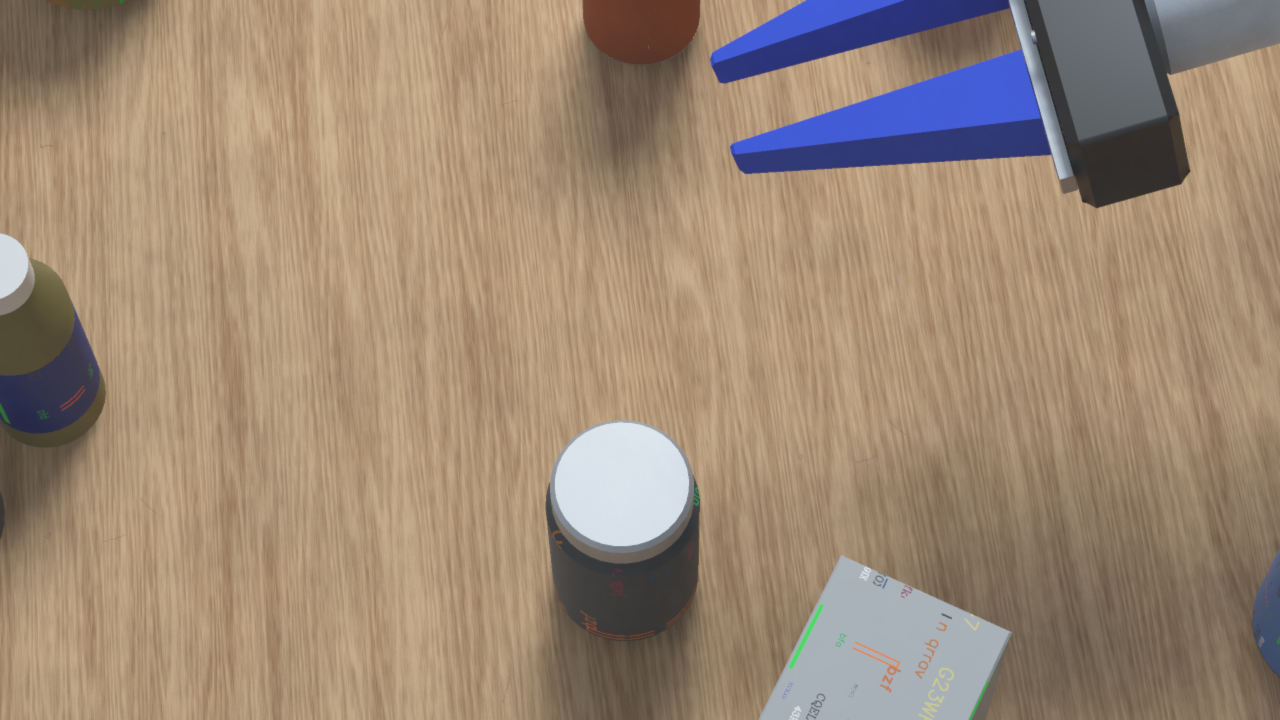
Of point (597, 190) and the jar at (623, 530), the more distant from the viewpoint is point (597, 190).
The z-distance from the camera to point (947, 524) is 121.8 centimetres.
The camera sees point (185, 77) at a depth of 131.6 centimetres.
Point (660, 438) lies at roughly 112.8 centimetres from the camera.
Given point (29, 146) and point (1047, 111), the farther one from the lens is point (29, 146).
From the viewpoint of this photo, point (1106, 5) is 101.4 centimetres away.
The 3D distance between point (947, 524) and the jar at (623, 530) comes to 17.2 centimetres.
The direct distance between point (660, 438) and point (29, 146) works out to 35.3 centimetres.
